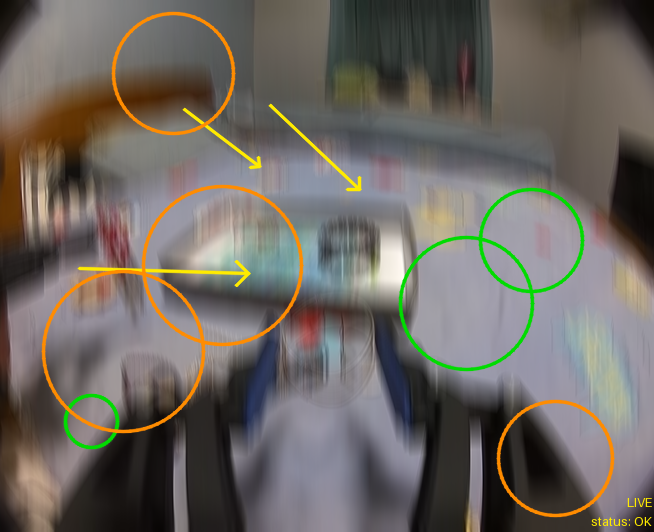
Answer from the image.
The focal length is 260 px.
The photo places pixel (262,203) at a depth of 0.523m.
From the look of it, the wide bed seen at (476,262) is 0.315m from the camera.
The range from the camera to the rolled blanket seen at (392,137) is 1.031m.
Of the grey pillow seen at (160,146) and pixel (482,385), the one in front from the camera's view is pixel (482,385).
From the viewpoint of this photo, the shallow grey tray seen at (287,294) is 0.235m away.
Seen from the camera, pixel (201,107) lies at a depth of 1.395m.
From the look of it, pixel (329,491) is 0.110m from the camera.
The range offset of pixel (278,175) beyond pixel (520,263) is 0.408m.
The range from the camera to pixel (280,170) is 0.763m.
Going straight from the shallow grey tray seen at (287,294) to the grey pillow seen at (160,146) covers 0.973m.
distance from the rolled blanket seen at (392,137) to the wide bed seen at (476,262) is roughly 0.915m
